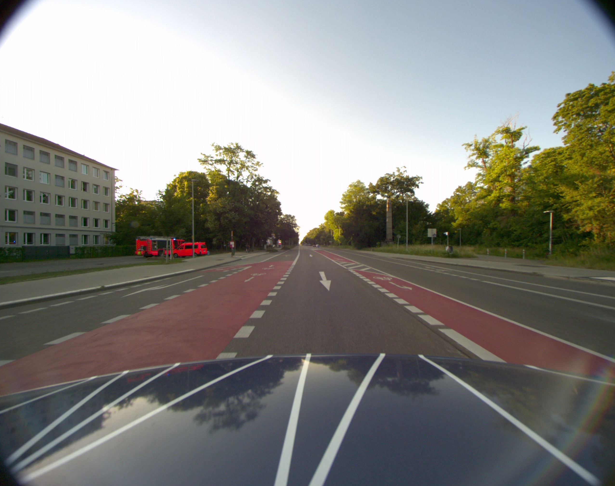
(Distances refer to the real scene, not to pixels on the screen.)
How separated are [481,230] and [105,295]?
58.0m

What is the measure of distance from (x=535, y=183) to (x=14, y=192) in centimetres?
7079

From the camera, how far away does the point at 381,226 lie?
52013 millimetres

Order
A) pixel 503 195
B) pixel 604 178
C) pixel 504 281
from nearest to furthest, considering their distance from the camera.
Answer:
pixel 504 281 < pixel 604 178 < pixel 503 195

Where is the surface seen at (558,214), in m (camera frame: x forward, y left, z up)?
(20.91, -24.24, 2.76)

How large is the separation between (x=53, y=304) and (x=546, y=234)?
3677 centimetres

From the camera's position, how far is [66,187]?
122 ft

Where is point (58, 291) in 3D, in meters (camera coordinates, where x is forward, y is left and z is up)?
(8.73, 9.89, -1.90)

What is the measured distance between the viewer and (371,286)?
8.40 metres

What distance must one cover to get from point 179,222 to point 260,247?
4385 centimetres

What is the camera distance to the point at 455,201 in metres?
71.1

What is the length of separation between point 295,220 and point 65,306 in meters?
62.0

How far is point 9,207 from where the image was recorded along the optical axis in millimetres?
30793

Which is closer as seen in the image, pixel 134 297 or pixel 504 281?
pixel 134 297

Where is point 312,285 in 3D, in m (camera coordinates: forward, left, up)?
(8.92, -0.22, -1.74)

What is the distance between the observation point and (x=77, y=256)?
3261cm

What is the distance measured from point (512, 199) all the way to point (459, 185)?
47234 millimetres

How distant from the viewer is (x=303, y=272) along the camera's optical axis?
1289cm

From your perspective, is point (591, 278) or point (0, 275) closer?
point (591, 278)

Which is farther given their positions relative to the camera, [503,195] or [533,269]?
[503,195]

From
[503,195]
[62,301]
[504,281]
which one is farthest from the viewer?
[503,195]

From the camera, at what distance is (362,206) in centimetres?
5500

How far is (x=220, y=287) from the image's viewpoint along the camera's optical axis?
9.05 metres
